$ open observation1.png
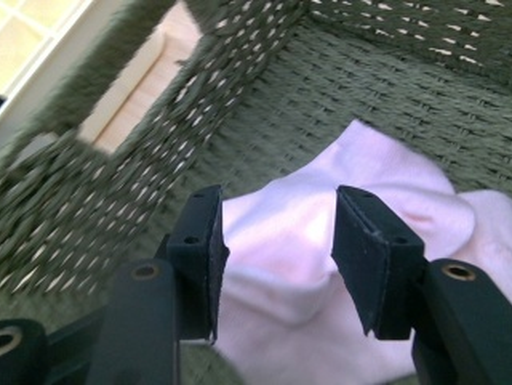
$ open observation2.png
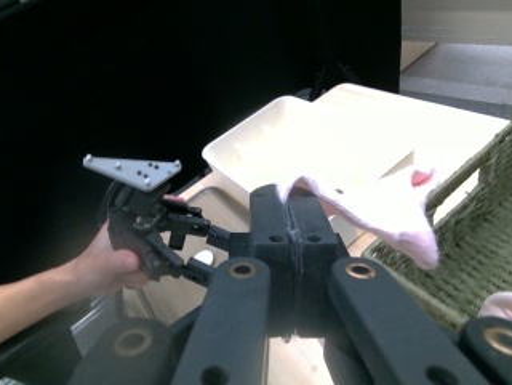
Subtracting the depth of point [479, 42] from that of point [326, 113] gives -90.4 centimeters.
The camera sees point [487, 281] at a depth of 35.5 centimeters.
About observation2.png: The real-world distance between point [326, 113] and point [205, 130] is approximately 105.0 centimeters.
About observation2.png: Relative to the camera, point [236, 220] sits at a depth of 55.1 centimeters.
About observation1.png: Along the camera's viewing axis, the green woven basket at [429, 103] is 20.9 centimeters out.
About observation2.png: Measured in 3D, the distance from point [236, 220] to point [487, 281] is 33.4 centimeters.
